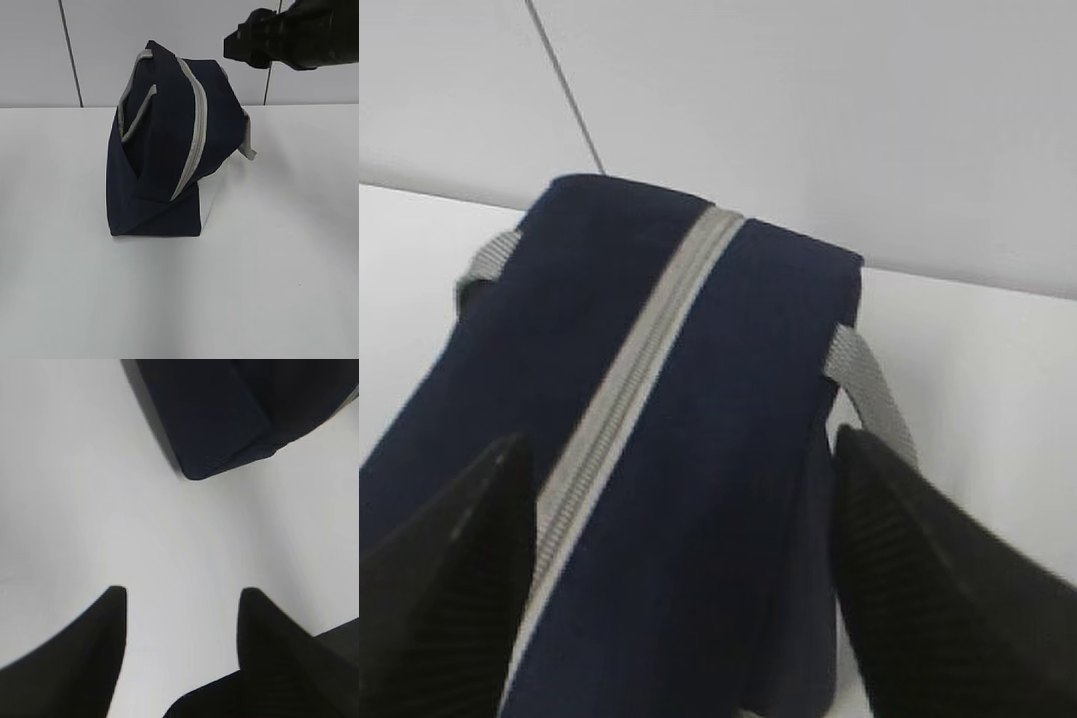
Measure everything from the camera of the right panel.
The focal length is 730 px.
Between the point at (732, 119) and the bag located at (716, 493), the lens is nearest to the bag located at (716, 493).
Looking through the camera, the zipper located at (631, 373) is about 8.7 inches away.
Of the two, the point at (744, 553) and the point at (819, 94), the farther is the point at (819, 94).
